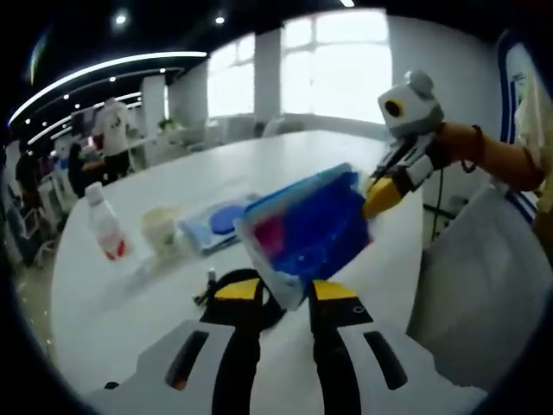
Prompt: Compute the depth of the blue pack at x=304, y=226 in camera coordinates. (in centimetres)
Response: 14.8 centimetres

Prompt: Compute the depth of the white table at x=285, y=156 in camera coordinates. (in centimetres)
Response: 89.1 centimetres

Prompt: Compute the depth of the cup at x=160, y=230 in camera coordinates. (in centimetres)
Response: 24.4 centimetres

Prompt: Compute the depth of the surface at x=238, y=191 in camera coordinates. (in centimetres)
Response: 53.1 centimetres

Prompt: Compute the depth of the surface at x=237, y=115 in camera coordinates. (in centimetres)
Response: 330.2 centimetres

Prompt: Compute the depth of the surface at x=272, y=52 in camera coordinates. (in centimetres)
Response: 231.6 centimetres

